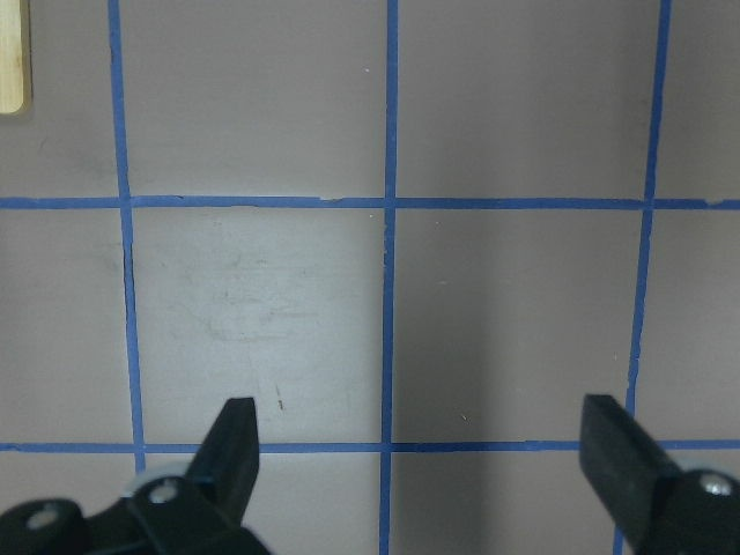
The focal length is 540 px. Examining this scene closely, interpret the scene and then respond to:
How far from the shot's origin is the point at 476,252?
19.75 inches

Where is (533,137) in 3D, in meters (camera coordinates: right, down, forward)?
(0.138, -0.125, 0.486)

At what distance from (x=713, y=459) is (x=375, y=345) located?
36.3cm

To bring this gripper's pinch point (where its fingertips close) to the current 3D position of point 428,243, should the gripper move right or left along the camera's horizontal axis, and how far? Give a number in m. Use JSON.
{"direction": "right", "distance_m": 0.034}

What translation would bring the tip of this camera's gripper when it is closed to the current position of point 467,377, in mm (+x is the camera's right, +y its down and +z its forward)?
(73, 59, 362)

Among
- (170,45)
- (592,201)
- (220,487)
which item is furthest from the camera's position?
(592,201)

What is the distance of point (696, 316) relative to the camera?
20.36 inches

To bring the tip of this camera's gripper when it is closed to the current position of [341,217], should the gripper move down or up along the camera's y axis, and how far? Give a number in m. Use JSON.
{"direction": "up", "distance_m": 0.091}

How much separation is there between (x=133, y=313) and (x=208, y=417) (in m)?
0.12

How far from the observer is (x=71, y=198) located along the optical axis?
484 millimetres

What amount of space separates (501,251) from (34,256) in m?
0.43

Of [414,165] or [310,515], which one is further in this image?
[310,515]

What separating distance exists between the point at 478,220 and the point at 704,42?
0.25m

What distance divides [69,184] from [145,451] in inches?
10.26

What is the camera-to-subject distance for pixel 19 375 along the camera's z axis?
0.51 m

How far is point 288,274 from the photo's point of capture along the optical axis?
1.642 feet

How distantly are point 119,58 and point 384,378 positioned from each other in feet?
1.22

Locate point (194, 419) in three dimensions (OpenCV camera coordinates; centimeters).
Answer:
(-17.8, 13.8, 52.1)

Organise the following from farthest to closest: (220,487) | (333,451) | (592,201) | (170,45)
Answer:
(333,451) → (592,201) → (170,45) → (220,487)

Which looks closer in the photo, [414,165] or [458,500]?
[414,165]

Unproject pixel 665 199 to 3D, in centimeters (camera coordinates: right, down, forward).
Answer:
(26.3, -7.0, 49.8)

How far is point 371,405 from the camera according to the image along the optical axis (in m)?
0.52

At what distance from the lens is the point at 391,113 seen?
47.9 cm

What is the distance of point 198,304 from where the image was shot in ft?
1.65

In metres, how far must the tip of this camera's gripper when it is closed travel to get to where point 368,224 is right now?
0.35

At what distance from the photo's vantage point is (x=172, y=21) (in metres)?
0.46
